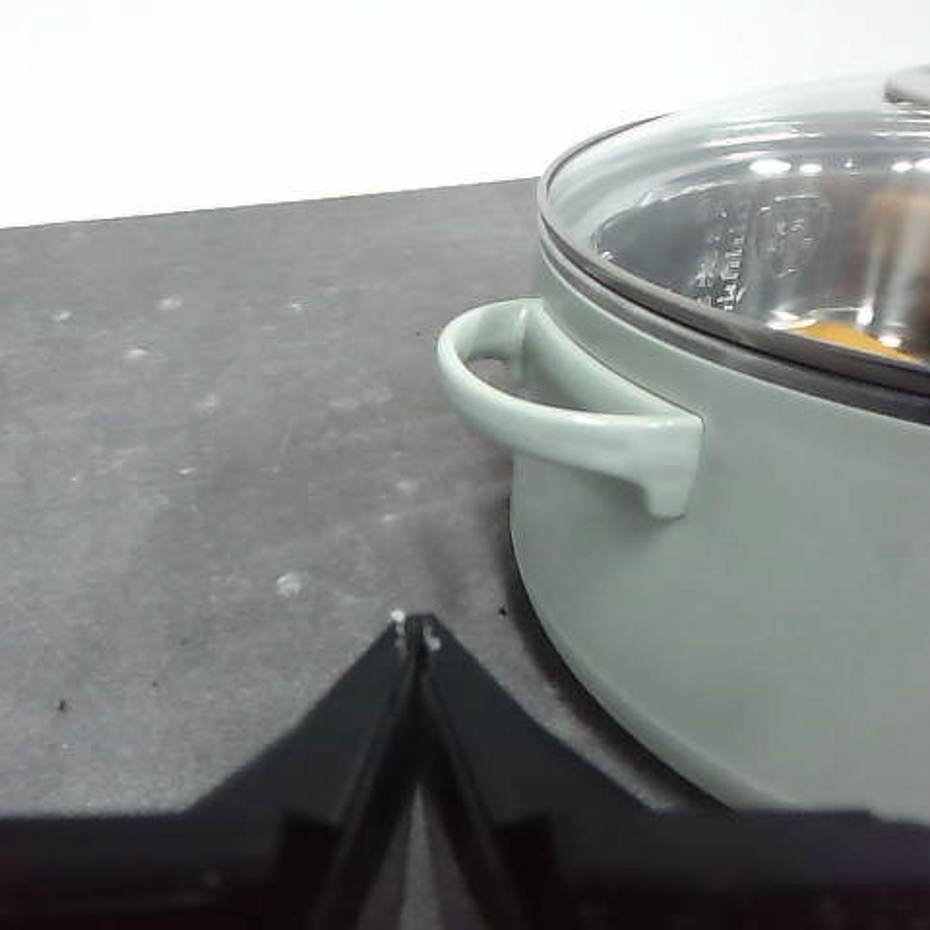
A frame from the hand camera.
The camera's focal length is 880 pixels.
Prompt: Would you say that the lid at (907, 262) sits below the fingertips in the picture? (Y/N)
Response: N

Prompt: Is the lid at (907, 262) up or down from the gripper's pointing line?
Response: up

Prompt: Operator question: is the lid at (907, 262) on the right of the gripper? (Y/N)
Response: Y

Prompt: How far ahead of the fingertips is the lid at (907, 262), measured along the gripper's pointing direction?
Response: 0.228 m

